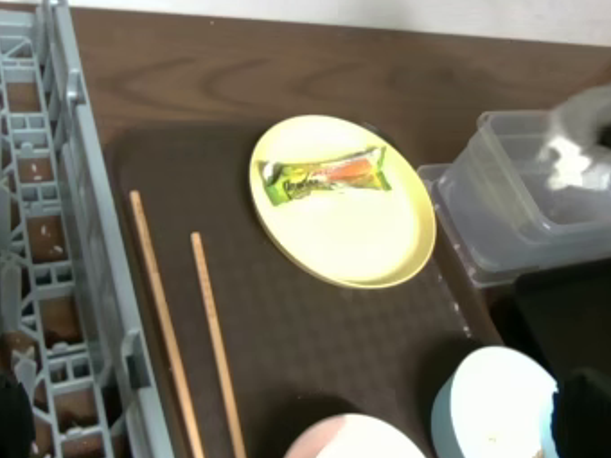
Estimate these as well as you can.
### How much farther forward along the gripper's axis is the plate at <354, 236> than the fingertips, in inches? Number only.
15.3

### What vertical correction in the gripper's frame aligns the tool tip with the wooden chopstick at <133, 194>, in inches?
down: 5.2

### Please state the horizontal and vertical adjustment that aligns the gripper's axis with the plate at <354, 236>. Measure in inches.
right: 2.5; down: 7.6

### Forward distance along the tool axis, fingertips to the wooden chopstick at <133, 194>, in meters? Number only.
0.345

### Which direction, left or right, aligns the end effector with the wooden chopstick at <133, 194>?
left

